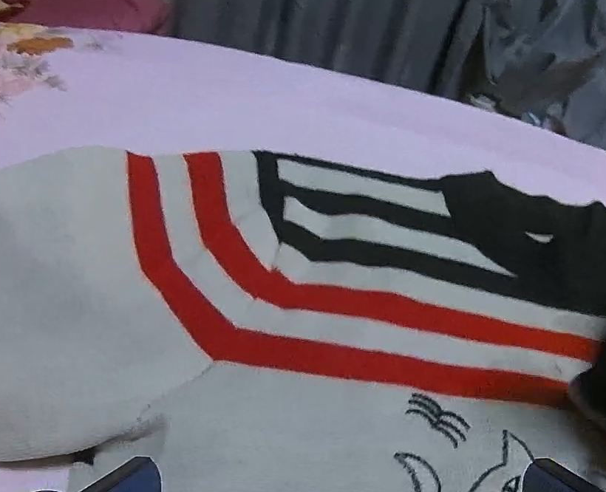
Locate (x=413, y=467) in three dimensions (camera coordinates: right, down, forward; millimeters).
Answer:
(44, 88, 206)

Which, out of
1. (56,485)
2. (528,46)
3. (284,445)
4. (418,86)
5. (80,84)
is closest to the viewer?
(56,485)

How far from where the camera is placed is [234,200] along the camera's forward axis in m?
0.300

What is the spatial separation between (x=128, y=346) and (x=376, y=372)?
108 millimetres

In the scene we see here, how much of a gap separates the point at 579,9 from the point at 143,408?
1400 millimetres

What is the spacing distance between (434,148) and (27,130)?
287 millimetres

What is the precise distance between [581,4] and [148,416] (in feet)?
4.605

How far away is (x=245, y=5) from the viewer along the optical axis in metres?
1.359

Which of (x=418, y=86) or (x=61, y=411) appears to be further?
(x=418, y=86)

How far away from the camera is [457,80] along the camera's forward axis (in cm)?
142.5

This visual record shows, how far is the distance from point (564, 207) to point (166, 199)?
0.269 m

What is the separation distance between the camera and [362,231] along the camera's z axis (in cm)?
30.6

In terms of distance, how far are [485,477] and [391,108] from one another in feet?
1.027

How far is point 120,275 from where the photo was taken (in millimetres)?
254

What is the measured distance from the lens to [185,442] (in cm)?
19.5

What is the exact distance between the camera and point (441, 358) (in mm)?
252

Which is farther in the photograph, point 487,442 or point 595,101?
point 595,101

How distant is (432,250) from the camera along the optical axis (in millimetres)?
308

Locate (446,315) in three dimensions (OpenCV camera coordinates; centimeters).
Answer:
(7.2, 3.5, 27.3)

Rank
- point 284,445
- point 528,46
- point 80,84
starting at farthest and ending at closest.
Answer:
point 528,46 → point 80,84 → point 284,445

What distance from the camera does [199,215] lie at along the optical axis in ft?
0.943

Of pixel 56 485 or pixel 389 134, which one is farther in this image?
pixel 389 134

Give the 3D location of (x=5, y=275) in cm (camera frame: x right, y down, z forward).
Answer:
(-14.6, 1.0, 24.5)
